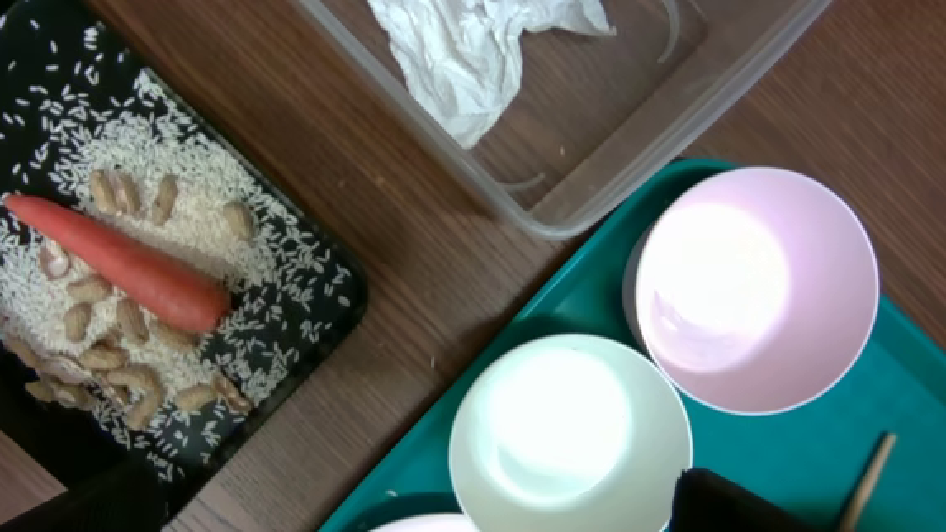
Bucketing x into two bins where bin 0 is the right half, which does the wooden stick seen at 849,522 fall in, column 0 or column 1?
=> Column 0
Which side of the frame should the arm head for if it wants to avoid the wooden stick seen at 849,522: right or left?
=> Left
